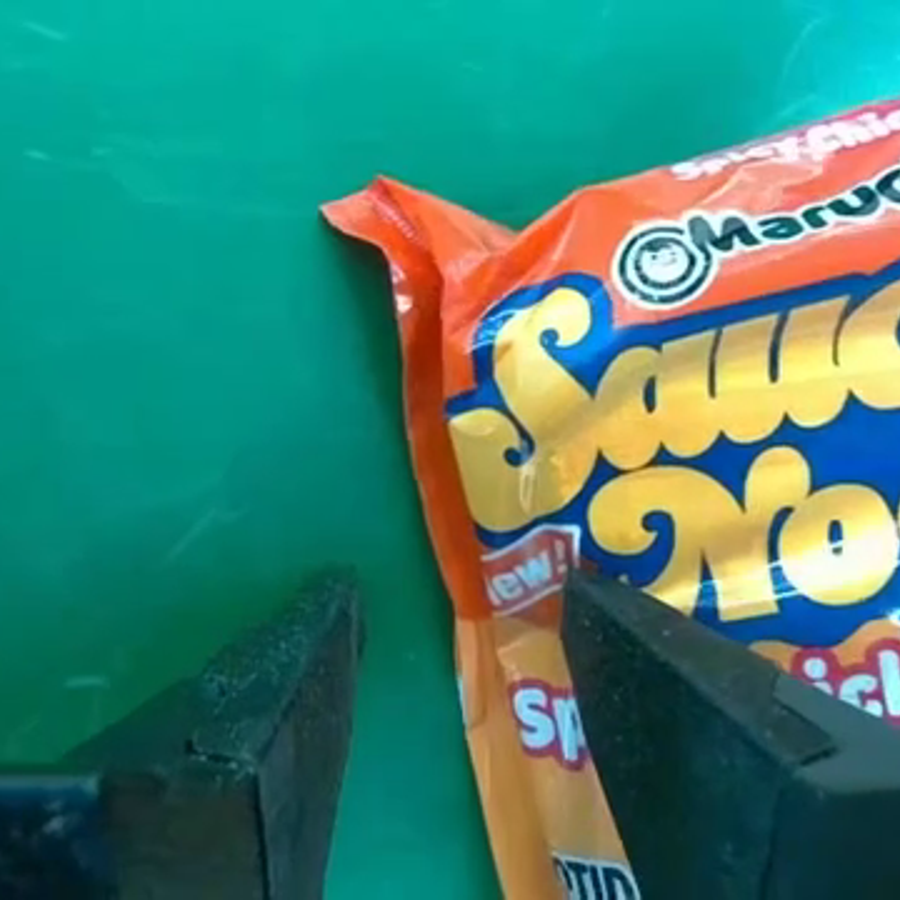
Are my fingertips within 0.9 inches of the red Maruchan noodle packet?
Nope.
